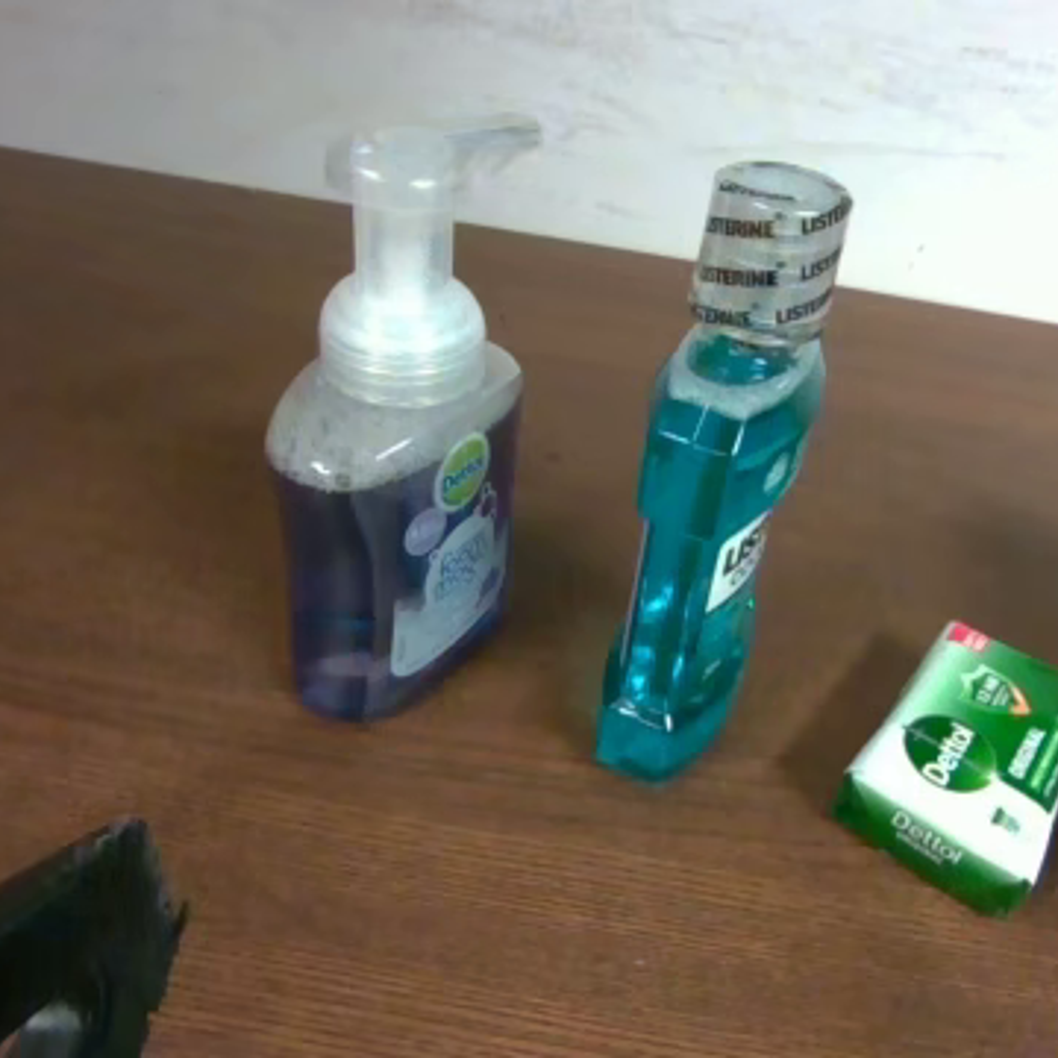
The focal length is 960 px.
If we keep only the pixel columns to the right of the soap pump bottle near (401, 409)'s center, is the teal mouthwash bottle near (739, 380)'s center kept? yes
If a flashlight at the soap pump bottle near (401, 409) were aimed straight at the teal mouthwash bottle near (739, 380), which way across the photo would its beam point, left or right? right
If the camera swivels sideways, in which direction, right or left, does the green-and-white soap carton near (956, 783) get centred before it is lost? right
